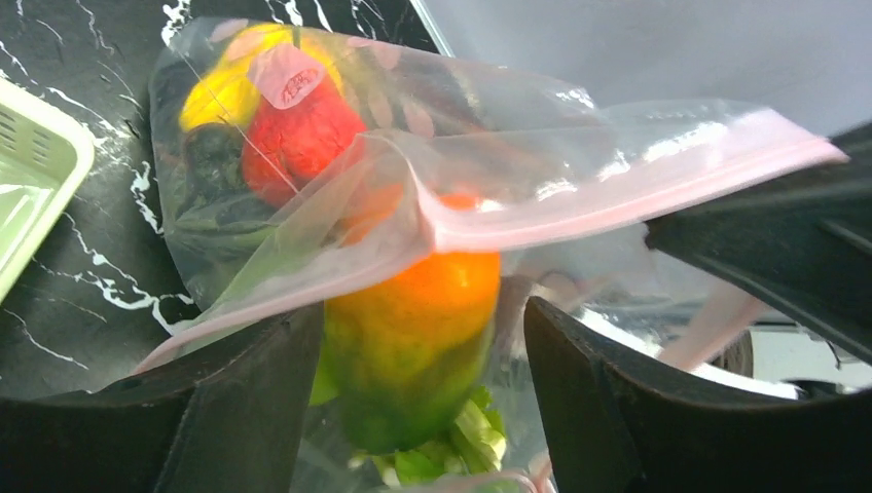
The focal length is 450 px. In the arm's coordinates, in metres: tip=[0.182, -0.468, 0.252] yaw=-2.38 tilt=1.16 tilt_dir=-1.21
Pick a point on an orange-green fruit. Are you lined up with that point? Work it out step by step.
Orange-green fruit: pixel (411, 330)
Going straight down, the gripper lands at: (420, 303)
Error right in the image ≈ -0.014 m
Error up in the image ≈ -0.007 m
Image right, in the arm's axes = (cos(yaw), sin(yaw)) = (cos(-2.38), sin(-2.38)) = (-0.724, -0.690)
Image up, in the arm's axes = (-sin(yaw), cos(yaw)) = (0.690, -0.724)
Move = error right × image right + error up × image up = -0.014 × (-0.724, -0.690) + (-0.007) × (0.690, -0.724) = (0.005, 0.015) m
New position = tip + move = (0.182, -0.468) + (0.005, 0.015) = (0.187, -0.453) m
Distance to move = √(0.005² + 0.015²) = 0.016 m
Lined up (within 0.02 m)? 0.016 < 0.02, so yes
